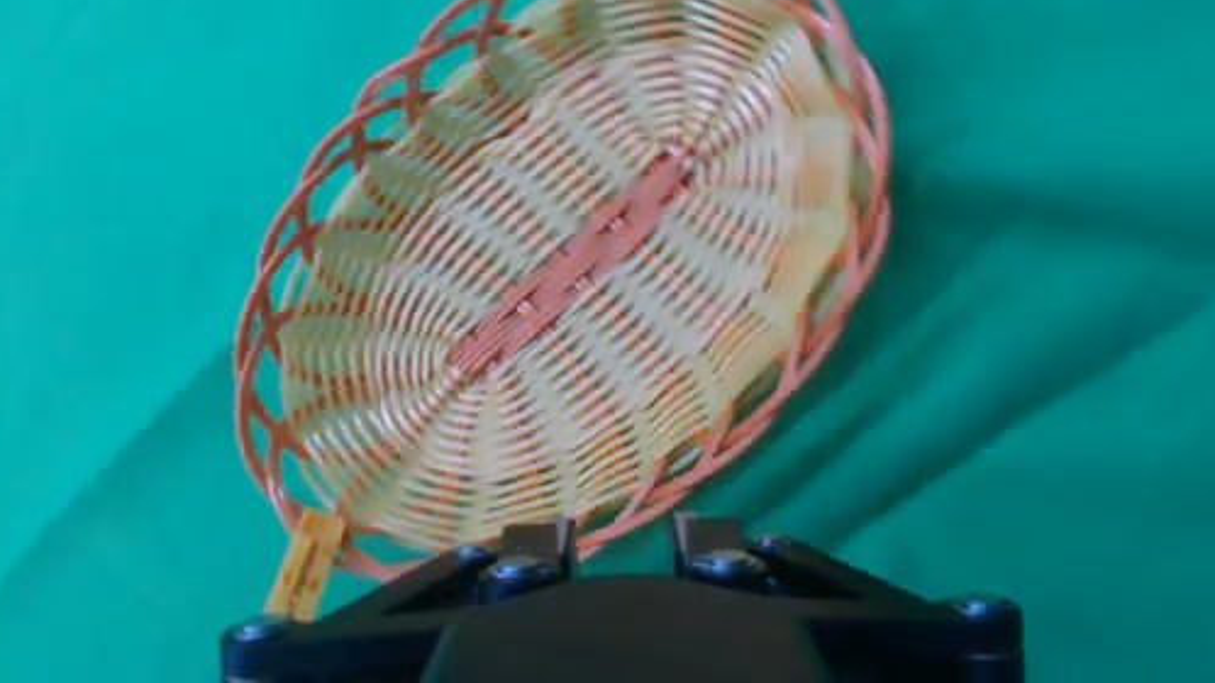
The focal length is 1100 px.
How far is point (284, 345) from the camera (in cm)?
34.6
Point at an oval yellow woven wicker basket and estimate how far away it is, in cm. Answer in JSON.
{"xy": [572, 254], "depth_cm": 33.6}
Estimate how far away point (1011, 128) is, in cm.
29.8
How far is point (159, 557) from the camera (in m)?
0.406
